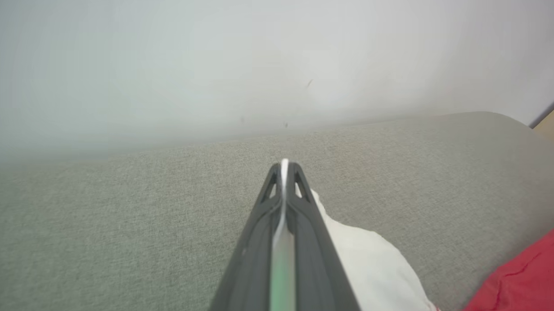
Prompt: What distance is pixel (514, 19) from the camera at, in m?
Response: ~0.478 meters

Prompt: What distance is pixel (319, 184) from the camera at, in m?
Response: ~0.240 meters

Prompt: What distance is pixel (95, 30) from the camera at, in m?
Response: ~0.261 meters

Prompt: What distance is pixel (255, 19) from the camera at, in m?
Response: ~0.314 meters

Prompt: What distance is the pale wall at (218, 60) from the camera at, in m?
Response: ~0.333 meters

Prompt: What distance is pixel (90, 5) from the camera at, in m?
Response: ~0.245 meters

